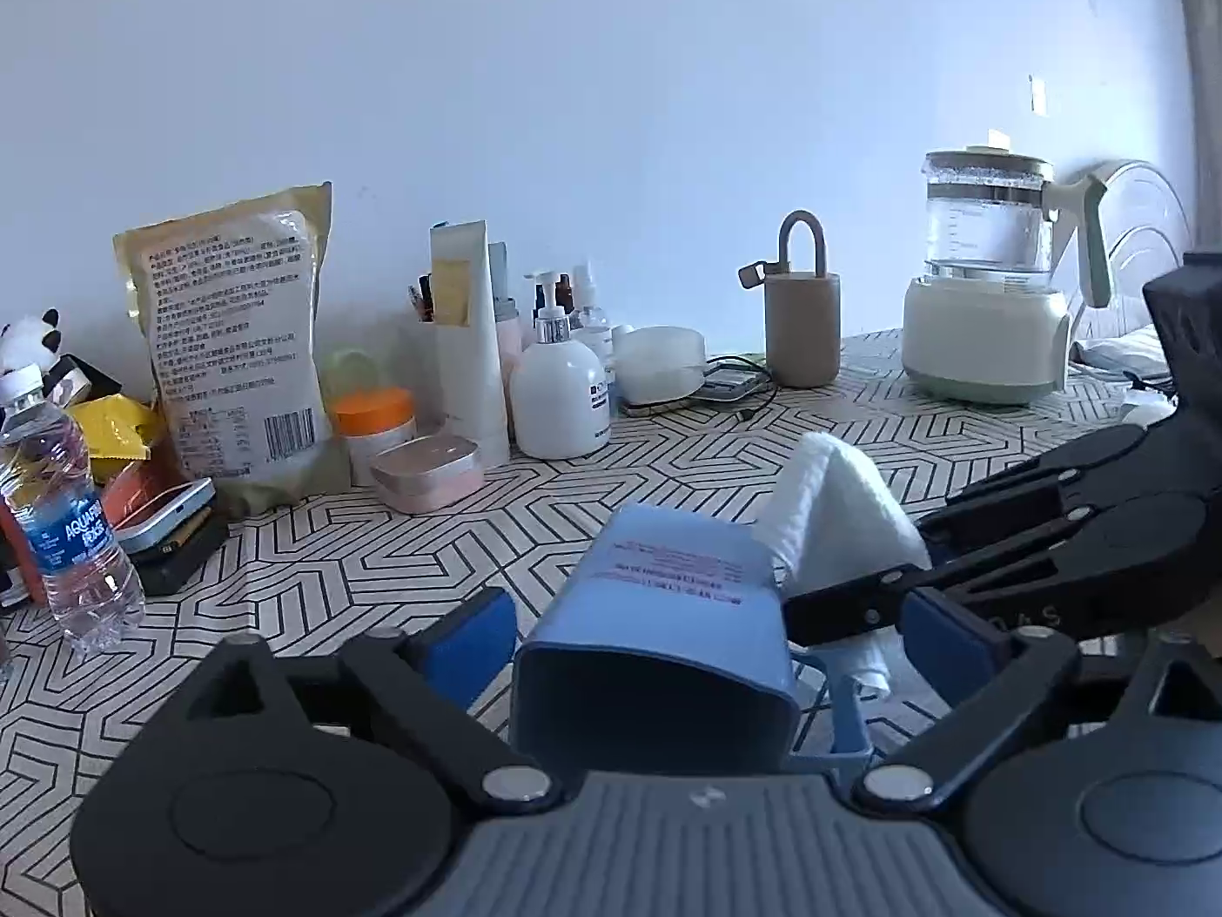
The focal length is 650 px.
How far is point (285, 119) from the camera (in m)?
0.430
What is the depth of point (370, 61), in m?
0.458
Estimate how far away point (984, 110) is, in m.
0.955
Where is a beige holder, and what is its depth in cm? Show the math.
Pixel: (800, 305)
Endpoints: (778, 245), (823, 385)
Apparent size = sqrt((823 - 778)**2 + (385 - 245)**2) = 147 px
Physical size ~ 15.1 cm
Distance = focal length * physical size / apparent size = 650 * 15.1 / 147 = 66.8 cm
